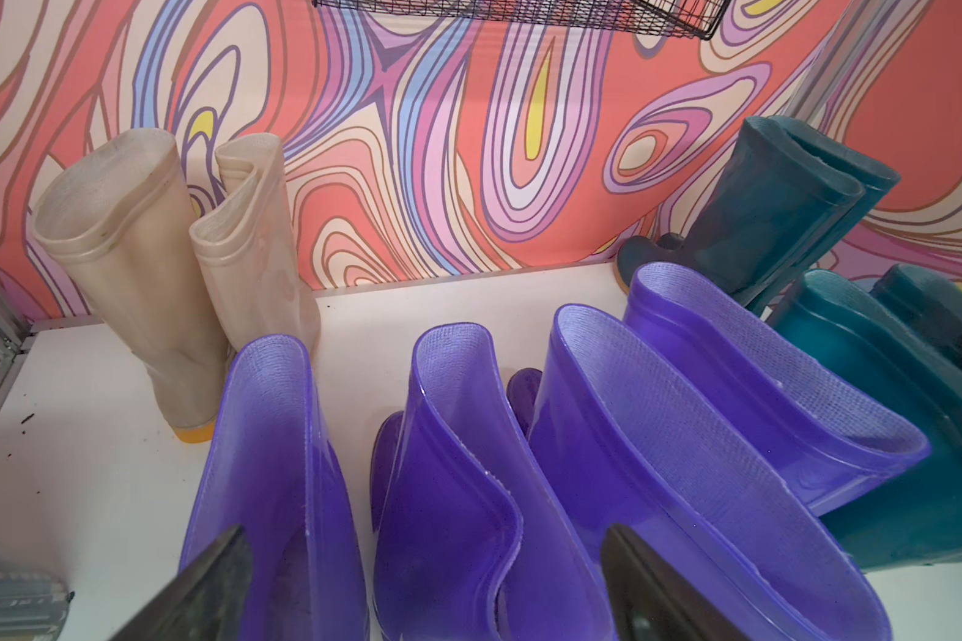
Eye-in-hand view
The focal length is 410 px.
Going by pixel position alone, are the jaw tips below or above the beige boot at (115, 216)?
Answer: below
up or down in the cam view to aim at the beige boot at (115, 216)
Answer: up
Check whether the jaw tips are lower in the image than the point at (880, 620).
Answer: no
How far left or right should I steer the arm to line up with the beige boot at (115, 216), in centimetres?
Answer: 21 centimetres left
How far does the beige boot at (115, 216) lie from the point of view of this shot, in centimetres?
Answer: 28 centimetres
